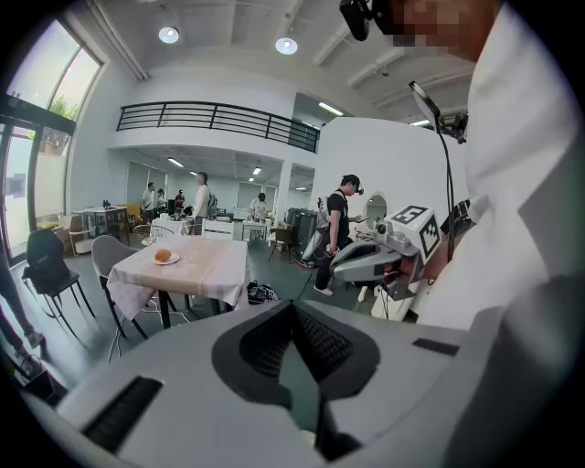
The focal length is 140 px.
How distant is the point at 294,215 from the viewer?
320.9 centimetres

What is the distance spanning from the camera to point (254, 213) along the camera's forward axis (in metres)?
3.985

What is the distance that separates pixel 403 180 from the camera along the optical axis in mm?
1625

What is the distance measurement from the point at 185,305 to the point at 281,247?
2.268 meters

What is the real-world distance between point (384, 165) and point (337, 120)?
81.21 inches

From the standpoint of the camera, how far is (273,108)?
3.172 meters

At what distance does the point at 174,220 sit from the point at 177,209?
5290mm

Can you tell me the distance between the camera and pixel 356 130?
7.730ft

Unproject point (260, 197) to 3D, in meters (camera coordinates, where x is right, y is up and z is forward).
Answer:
(-0.949, 1.033, 3.952)

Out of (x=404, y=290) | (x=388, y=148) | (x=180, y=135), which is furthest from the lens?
(x=180, y=135)

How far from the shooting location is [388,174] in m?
1.834

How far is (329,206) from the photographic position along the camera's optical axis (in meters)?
1.513

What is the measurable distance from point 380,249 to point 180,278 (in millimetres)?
734

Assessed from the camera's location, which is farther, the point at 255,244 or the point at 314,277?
the point at 255,244

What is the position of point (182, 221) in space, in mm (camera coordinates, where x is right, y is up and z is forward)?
(-1819, 184, 1930)

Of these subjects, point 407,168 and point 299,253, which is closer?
point 407,168

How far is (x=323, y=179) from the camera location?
3.464 m
